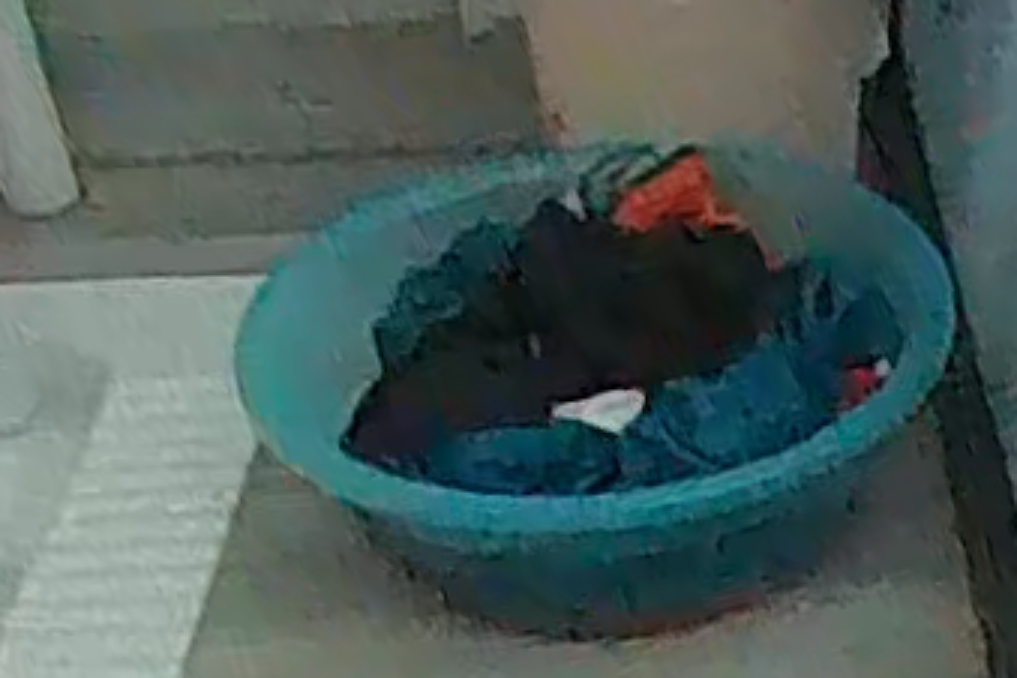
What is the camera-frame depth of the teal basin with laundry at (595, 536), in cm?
91.7
